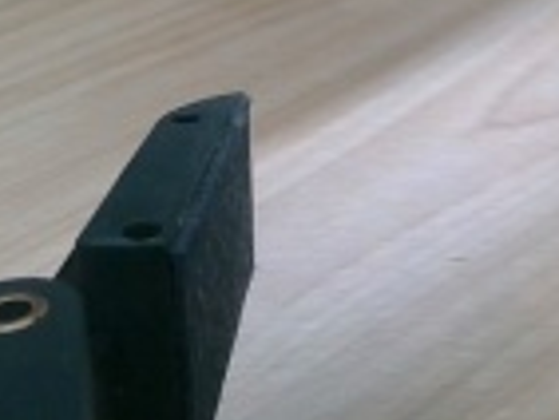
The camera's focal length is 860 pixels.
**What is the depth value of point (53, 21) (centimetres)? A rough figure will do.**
19 cm

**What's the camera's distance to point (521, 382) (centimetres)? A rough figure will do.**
14 cm

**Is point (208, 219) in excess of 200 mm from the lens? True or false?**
False

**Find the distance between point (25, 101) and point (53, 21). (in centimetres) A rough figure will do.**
2 cm

